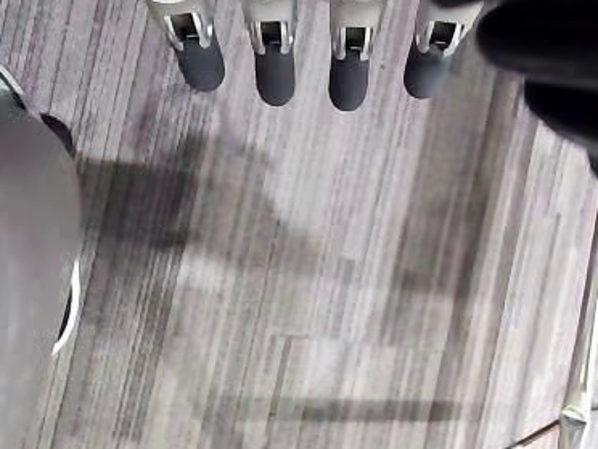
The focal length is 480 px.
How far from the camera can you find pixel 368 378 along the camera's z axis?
0.74 meters

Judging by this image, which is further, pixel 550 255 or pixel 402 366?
pixel 550 255

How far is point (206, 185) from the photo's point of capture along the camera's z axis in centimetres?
63.0

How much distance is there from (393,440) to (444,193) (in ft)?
1.28

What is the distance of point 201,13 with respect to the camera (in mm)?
130

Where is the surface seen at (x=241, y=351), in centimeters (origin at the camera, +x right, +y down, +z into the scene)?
(-7.4, 16.9, 66.6)

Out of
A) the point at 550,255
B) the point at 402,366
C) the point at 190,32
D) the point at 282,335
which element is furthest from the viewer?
the point at 550,255

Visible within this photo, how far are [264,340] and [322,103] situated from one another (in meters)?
0.33

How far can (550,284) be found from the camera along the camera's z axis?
0.85 meters

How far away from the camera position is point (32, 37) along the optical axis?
21.66 inches

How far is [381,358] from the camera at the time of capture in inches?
29.29

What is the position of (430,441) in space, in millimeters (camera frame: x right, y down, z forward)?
(213, 350, 791)

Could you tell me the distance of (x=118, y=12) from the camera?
57.5 cm

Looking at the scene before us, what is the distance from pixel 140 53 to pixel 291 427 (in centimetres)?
52.8

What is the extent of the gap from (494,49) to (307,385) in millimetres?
679

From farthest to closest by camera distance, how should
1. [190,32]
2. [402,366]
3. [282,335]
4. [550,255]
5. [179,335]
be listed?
[550,255]
[402,366]
[282,335]
[179,335]
[190,32]

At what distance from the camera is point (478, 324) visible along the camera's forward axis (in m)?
0.81

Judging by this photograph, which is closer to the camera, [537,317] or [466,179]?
[466,179]

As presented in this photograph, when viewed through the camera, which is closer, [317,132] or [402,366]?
[317,132]

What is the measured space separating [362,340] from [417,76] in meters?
0.62

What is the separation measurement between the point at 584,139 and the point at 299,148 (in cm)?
59.9

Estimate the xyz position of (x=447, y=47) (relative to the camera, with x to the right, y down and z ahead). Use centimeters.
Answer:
(4.2, -5.0, 13.5)

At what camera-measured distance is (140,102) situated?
0.59m
